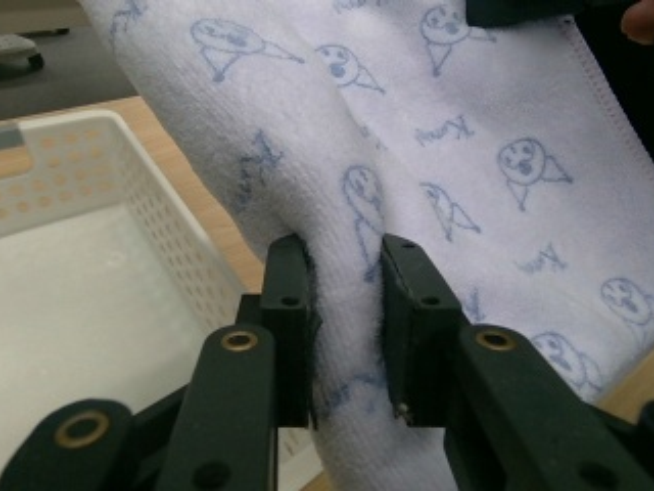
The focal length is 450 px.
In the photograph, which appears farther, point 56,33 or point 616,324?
point 56,33

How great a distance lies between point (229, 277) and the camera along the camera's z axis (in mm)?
227

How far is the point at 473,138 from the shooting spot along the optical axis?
17.0cm

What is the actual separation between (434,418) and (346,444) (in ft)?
0.065

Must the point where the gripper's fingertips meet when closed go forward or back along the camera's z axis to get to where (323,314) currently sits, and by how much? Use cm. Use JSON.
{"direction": "back", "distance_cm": 2.2}

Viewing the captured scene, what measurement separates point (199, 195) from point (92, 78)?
152.4cm

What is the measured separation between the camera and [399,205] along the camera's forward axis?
0.123 m

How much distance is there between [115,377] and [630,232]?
271mm

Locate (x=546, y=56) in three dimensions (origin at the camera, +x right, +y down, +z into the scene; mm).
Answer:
(84, -73, 176)

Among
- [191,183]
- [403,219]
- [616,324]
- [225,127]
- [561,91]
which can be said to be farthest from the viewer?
[191,183]

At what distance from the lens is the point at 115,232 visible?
340mm

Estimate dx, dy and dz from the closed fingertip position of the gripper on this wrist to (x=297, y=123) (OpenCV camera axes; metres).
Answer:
(-0.008, -0.033, -0.020)

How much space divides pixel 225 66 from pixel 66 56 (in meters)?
1.985

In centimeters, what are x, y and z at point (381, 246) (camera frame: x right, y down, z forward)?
(1.1, 0.0, 9.7)

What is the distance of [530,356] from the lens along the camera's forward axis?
0.068 metres

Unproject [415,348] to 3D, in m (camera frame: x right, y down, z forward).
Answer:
(0.015, 0.018, 0.078)

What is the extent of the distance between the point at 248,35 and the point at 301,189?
4.1 cm

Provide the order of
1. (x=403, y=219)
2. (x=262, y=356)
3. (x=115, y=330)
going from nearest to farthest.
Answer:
1. (x=262, y=356)
2. (x=403, y=219)
3. (x=115, y=330)

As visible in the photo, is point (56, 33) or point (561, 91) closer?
point (561, 91)

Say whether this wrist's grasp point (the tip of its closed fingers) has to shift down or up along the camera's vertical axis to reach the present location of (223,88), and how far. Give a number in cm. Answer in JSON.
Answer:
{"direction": "up", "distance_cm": 4.1}

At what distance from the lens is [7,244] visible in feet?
1.024

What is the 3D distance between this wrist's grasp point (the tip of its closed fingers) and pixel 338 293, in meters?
0.022

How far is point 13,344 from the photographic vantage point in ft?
0.861

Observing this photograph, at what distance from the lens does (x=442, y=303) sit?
0.253 ft

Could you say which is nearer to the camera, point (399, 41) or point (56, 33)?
point (399, 41)

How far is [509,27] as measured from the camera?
17.3cm
